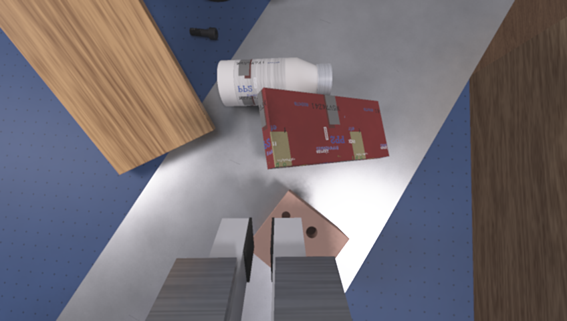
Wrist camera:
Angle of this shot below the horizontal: 83 degrees
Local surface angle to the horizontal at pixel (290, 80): 24 degrees
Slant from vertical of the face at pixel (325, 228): 90 degrees
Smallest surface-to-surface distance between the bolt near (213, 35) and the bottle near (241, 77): 1.8 in
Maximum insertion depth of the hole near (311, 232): 0.5 in
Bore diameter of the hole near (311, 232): 0.4 in
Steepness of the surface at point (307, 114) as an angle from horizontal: 33 degrees
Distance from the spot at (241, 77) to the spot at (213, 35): 3.3 in
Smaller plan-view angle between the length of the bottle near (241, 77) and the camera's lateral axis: 1 degree
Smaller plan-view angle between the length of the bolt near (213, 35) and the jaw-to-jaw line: 9 degrees
